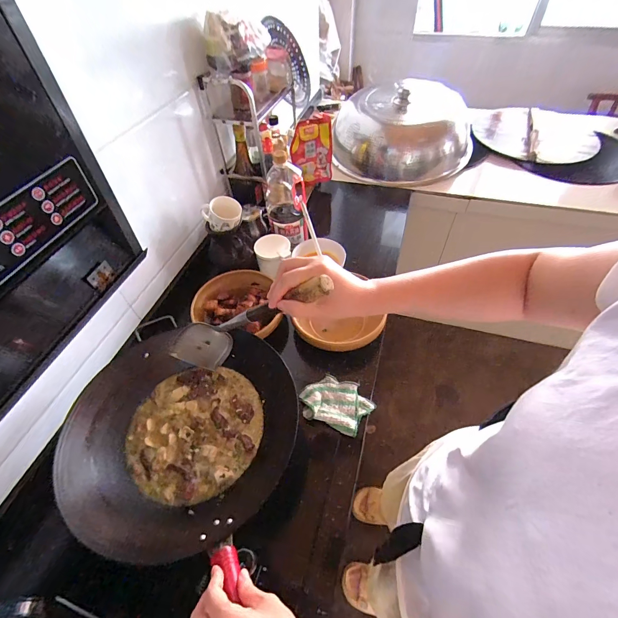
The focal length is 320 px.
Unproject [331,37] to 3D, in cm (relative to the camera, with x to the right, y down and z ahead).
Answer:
(14.8, -177.2, 209.9)

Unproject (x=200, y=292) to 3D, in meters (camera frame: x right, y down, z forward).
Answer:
(-0.275, -0.041, 0.816)

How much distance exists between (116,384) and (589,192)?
159.7 centimetres

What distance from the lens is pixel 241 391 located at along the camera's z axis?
2.012ft

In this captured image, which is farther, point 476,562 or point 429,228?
point 429,228

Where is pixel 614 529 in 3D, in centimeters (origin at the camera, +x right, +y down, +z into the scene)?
(16.9, 12.2, 17.8)

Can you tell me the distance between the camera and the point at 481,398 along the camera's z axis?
148.4 cm

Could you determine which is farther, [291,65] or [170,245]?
[291,65]

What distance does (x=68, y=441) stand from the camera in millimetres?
509

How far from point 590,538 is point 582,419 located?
0.073 meters

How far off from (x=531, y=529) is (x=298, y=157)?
1169 millimetres

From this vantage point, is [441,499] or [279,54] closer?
[441,499]

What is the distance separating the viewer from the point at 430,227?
1.281 m

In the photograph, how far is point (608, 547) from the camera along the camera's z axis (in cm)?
17.6

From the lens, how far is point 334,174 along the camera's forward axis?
1.233m

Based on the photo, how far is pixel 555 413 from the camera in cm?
24.7

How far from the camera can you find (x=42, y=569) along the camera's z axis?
55.8 cm

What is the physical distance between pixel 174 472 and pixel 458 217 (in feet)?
4.019

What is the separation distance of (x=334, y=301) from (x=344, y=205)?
3.297 feet

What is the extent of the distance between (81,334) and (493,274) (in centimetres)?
78.1

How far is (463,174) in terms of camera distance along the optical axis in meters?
1.257

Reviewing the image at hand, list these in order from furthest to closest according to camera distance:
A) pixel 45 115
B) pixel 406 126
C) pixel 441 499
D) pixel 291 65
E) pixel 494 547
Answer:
pixel 406 126 → pixel 291 65 → pixel 45 115 → pixel 441 499 → pixel 494 547

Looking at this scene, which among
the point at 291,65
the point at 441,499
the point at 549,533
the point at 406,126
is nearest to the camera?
the point at 549,533
